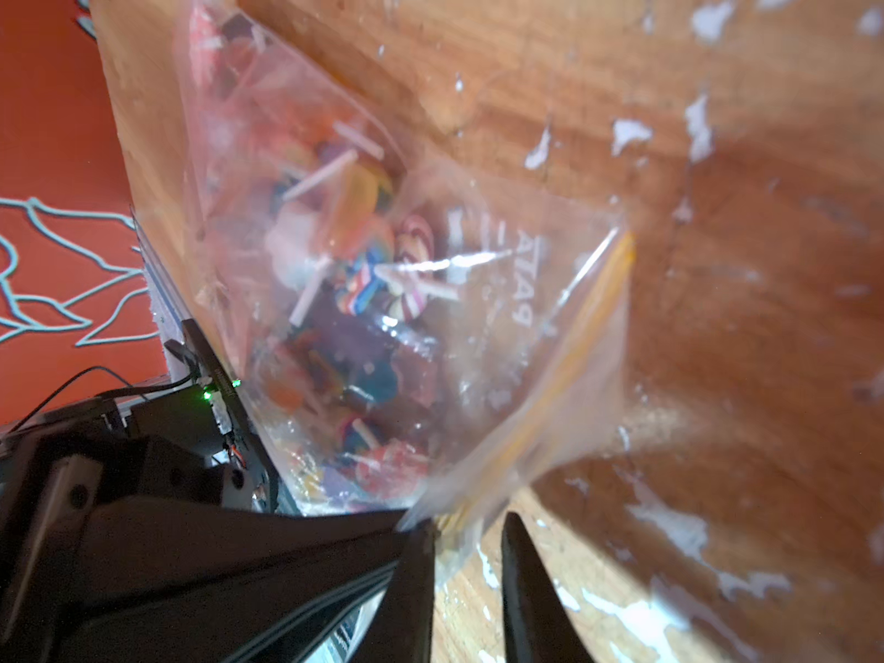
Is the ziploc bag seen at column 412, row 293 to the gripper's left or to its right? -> Left
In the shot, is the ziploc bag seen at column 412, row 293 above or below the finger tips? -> Above
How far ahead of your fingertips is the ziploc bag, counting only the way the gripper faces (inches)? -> 1.5 inches
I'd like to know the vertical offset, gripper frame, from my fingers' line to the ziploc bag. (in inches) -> 1.8 inches up
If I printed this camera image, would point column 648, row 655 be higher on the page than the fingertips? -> No
